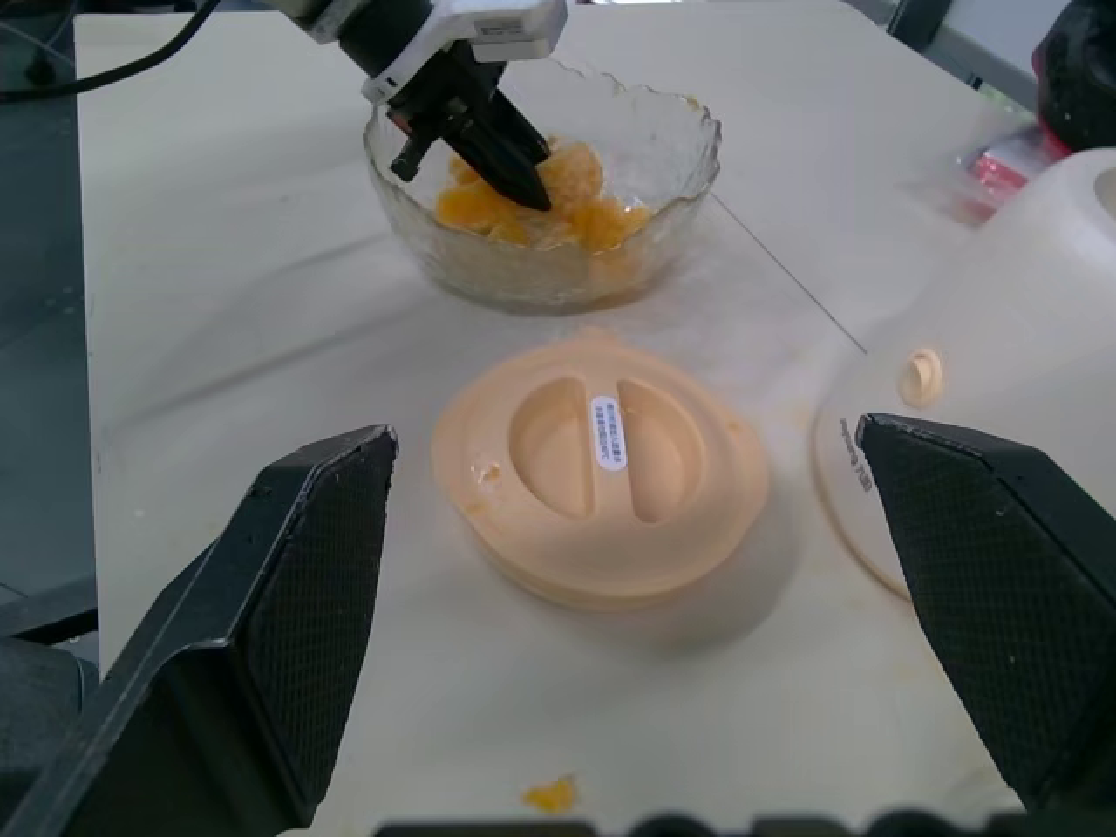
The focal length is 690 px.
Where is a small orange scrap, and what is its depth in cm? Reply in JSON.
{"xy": [553, 797], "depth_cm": 21.9}
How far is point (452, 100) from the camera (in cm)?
32.1
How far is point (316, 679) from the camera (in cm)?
7.0
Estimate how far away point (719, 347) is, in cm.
37.5
